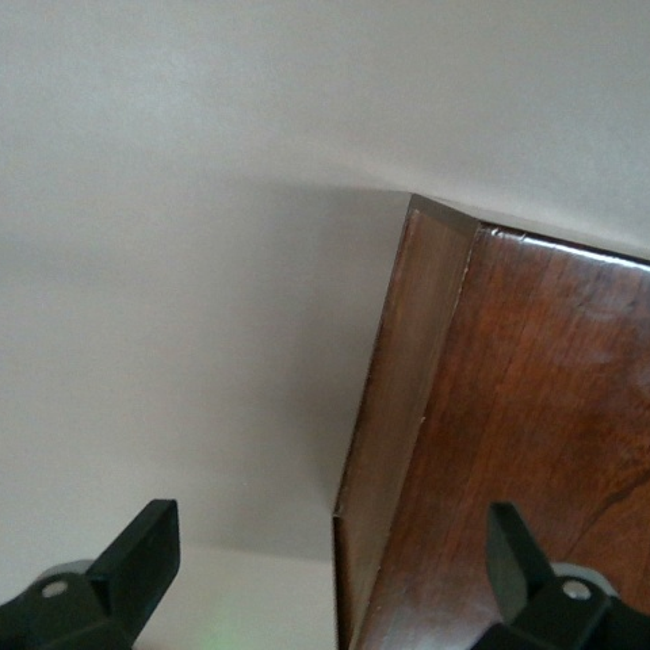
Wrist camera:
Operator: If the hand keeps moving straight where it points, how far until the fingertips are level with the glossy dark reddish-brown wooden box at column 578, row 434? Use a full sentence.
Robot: Ignoring sideways offset, the glossy dark reddish-brown wooden box at column 578, row 434 is ahead of the fingertips along the tool axis by 14.5 centimetres.
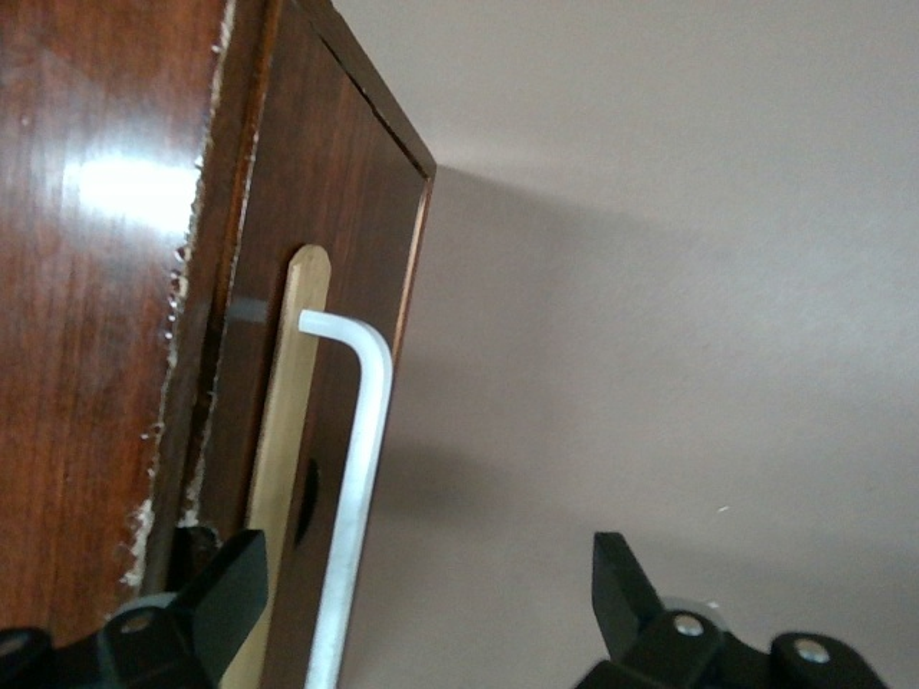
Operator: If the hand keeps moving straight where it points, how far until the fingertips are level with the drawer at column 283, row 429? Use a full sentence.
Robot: Ignoring sideways offset, the drawer at column 283, row 429 is ahead of the fingertips along the tool axis by 1.9 centimetres.
